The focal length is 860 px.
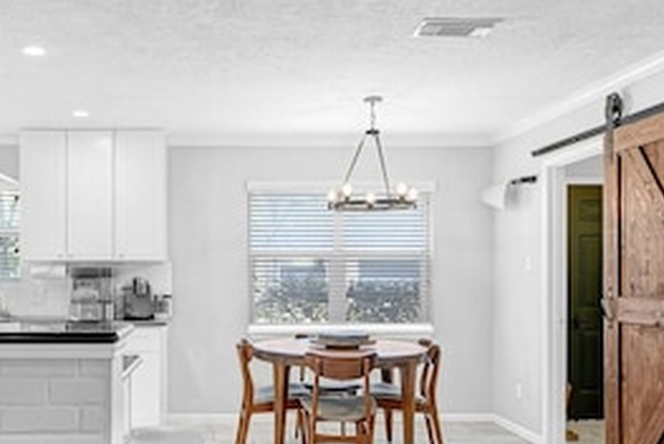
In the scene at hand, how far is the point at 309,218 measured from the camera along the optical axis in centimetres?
713

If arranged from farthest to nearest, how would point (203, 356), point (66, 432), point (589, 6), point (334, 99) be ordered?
point (203, 356) → point (334, 99) → point (589, 6) → point (66, 432)

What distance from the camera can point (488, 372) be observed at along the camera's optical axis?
7224 mm

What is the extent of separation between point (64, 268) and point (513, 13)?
13.7ft

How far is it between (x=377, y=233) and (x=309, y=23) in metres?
3.50

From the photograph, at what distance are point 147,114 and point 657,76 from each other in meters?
3.17

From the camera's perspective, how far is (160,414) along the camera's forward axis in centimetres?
631

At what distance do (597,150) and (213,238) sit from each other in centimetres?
296

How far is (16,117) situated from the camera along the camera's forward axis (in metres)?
5.91

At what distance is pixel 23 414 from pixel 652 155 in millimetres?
3514

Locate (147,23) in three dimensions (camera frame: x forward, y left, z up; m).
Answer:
(3.85, 0.84, 0.89)

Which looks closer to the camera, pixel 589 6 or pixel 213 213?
pixel 589 6

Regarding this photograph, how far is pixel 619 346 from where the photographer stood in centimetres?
502

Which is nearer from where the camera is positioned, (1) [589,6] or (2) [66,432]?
(2) [66,432]

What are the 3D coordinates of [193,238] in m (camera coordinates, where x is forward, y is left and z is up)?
(6.90, 1.14, -0.14)

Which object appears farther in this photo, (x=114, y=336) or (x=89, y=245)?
(x=89, y=245)

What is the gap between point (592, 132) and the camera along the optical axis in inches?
215

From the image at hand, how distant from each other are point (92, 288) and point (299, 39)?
3.28 m

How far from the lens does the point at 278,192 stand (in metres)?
7.07

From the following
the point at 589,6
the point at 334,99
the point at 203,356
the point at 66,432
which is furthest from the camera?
the point at 203,356

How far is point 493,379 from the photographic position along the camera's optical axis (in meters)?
7.19

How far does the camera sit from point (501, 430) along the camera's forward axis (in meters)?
6.83

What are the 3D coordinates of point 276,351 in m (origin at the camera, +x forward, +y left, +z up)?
(5.18, 0.35, -0.79)
